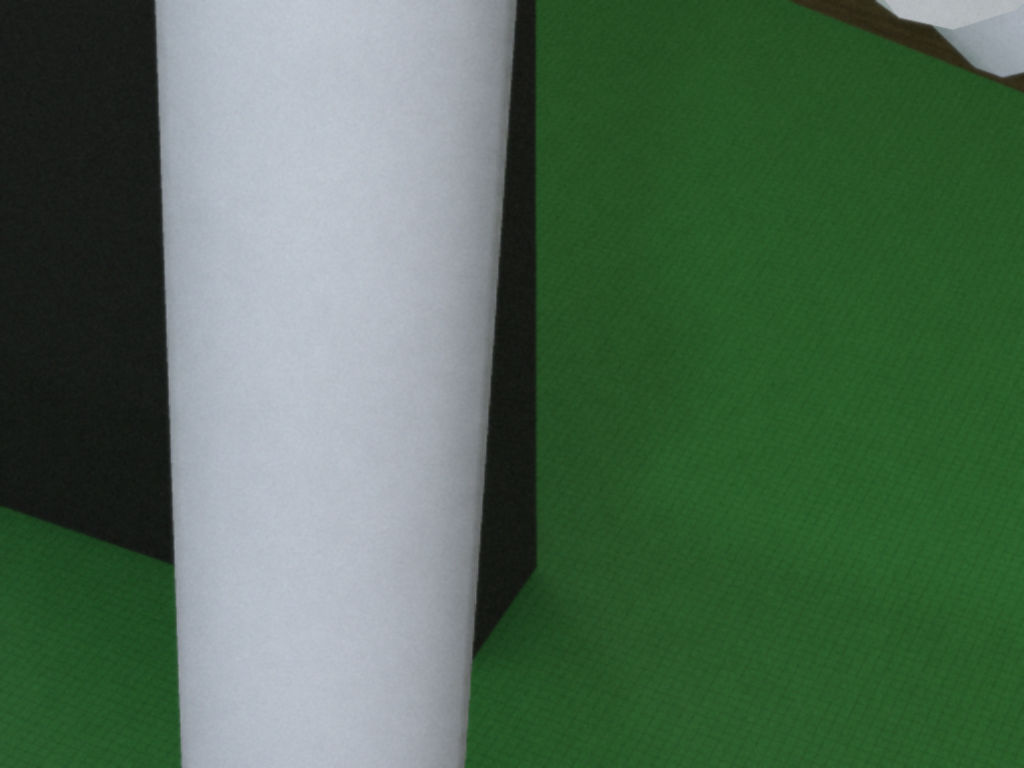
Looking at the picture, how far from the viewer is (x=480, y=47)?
390 mm

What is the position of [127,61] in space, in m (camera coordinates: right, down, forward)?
(-0.337, -0.283, 2.019)

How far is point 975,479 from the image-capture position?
2508 millimetres

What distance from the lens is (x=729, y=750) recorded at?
220.1cm

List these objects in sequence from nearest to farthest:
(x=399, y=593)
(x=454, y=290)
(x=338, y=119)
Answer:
(x=338, y=119) → (x=454, y=290) → (x=399, y=593)

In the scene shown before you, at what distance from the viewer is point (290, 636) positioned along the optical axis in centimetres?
45.1

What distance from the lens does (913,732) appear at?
2217 mm

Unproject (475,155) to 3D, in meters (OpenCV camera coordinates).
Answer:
(-0.006, -0.040, 0.403)

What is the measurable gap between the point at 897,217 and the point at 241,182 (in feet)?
8.441

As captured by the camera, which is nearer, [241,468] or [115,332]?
[241,468]

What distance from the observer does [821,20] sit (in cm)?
329.8

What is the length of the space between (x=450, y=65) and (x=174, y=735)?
1.905 metres

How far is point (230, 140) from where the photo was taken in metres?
0.390

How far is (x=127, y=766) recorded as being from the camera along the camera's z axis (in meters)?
2.191

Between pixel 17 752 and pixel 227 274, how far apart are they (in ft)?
6.187

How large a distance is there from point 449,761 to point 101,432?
1.880 meters

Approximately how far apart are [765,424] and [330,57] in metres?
2.233

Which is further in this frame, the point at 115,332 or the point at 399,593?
the point at 115,332

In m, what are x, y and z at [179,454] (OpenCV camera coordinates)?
(-0.064, 0.014, 0.447)

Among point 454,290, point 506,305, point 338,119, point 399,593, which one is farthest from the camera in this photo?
point 506,305

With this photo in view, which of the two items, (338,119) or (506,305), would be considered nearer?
(338,119)

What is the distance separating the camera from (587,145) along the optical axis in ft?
9.983

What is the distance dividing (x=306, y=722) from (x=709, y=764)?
1.762m
